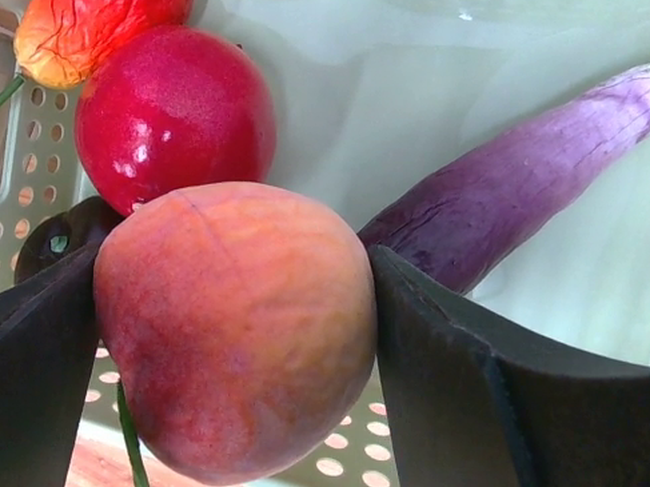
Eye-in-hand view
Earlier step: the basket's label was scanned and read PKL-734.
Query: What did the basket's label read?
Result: PKL-734
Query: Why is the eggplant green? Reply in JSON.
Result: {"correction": "The eggplant is purple, not green."}
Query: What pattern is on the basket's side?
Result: Rows of small holes
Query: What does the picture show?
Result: A gripper with dark fingers holds a peach above a basket, with a shiny red fruit, a long eggplant and other produce nearby.
